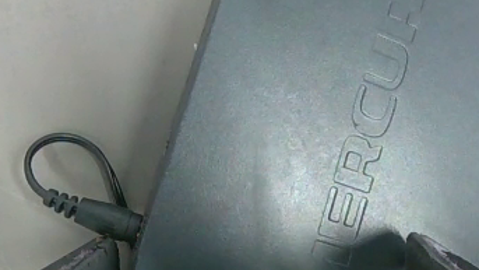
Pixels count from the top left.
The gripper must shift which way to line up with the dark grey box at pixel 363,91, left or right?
right
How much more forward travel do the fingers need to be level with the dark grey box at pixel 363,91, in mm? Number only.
32
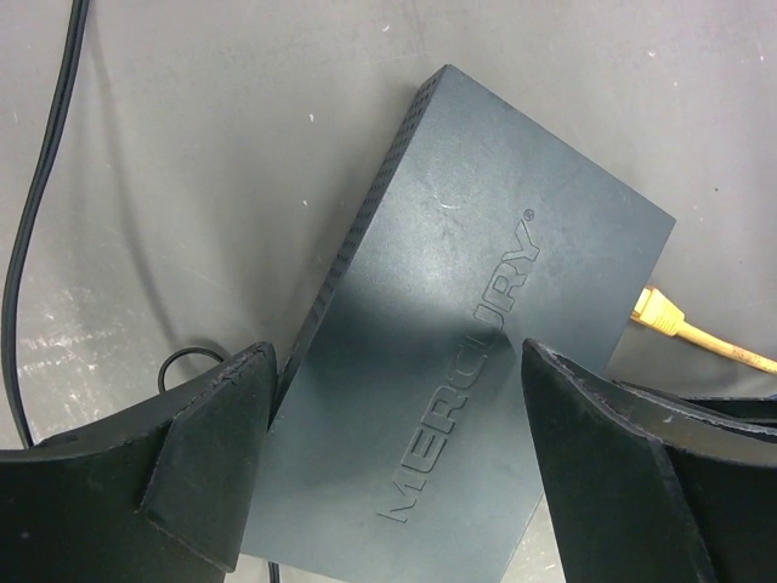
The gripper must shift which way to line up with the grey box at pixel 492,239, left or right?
right
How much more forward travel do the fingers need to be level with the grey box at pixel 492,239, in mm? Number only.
26
